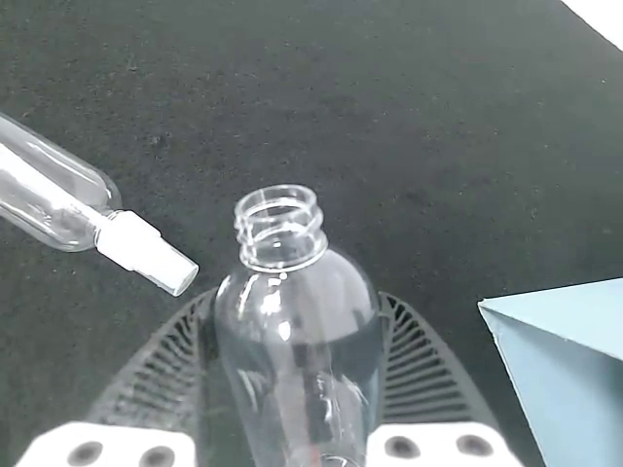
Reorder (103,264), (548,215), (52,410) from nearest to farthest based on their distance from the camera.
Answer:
(52,410) → (103,264) → (548,215)

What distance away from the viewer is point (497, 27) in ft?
1.02

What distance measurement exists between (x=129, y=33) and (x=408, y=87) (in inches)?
7.01

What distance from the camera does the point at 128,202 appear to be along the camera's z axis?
0.23 meters

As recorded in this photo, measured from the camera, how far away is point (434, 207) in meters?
0.24

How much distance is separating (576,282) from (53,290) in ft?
0.84

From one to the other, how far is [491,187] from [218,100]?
16.5 centimetres

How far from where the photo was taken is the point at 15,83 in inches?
9.97

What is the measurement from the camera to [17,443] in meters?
0.17

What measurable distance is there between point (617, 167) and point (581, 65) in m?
0.08

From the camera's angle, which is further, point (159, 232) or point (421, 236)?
point (421, 236)

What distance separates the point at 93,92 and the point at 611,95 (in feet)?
1.07

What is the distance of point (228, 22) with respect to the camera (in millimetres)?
290

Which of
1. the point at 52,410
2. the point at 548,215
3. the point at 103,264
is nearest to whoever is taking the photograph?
the point at 52,410

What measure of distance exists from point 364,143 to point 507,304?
11.5cm

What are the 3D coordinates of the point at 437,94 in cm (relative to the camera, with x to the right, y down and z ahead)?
(8.2, -8.4, 27.7)

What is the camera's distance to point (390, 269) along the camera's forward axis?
0.22 meters

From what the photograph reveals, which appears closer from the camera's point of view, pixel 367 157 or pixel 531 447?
pixel 531 447

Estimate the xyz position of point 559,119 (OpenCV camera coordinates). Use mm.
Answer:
(158, -68, 277)

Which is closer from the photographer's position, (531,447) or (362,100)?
(531,447)

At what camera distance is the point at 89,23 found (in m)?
0.28

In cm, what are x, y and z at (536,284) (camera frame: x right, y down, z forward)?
(11.7, 2.9, 22.5)

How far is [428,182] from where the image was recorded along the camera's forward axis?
247 mm
